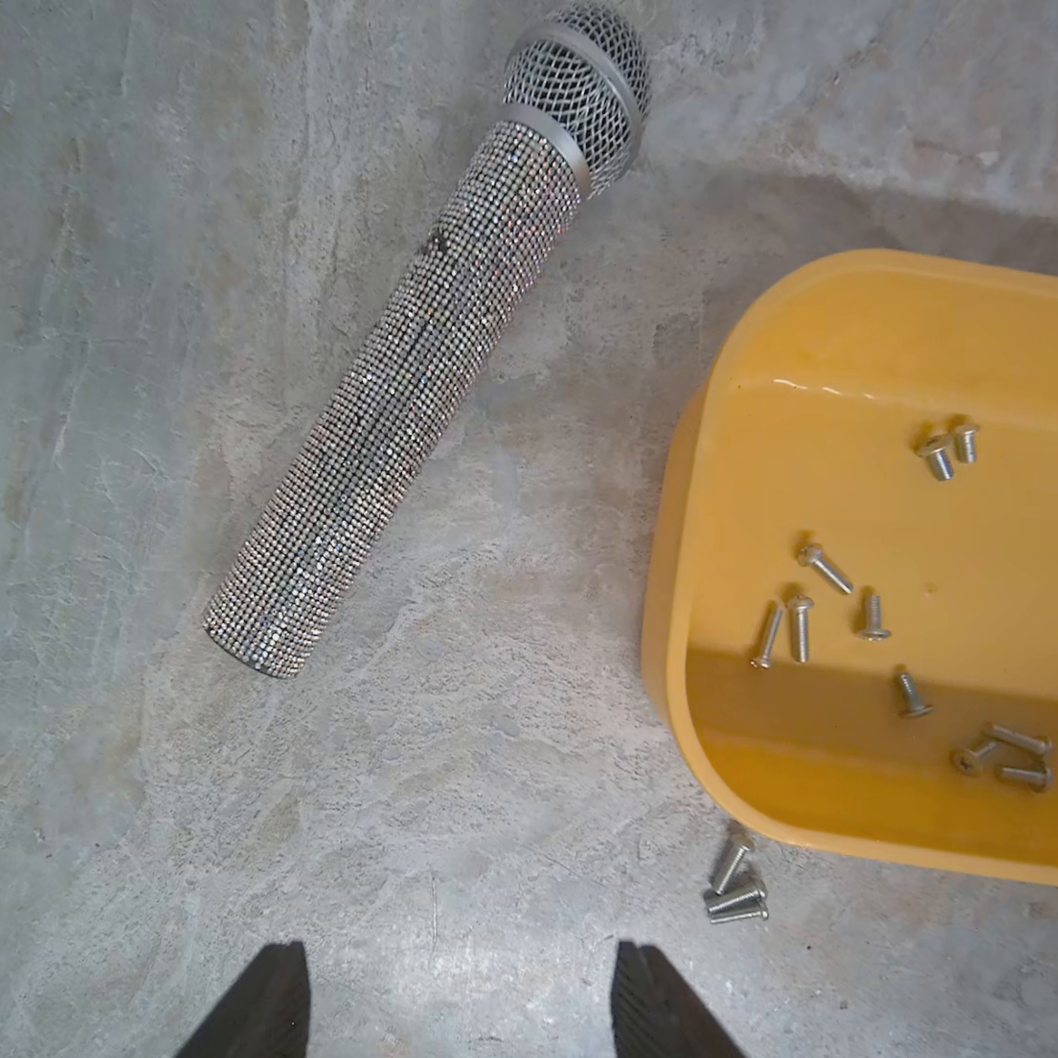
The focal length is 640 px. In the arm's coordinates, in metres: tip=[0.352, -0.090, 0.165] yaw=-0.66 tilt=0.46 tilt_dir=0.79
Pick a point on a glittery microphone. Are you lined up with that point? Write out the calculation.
Glittery microphone: at (416, 399)
Spot straight below the gripper: (447, 729)
Gap right in the image ≈ -0.009 m
Gap up in the image ≈ 0.108 m
Image right, in the arm's axes = (cos(yaw), sin(yaw)) = (cos(-0.66), sin(-0.66)) = (0.790, -0.613)
Image up, in the arm's axes = (-sin(yaw), cos(yaw)) = (0.613, 0.790)
Move = gap right · image right + gap up · image up = -0.009 · (0.790, -0.613) + 0.108 · (0.613, 0.790) = (0.059, 0.091) m
Goal = tip + move = (0.352, -0.090) + (0.059, 0.091) = (0.411, 0.001) m
Length of the move = √(0.059² + 0.091²) = 0.108 m
Lined up (within 0.02 m)? 0.108 ≥ 0.02, so no
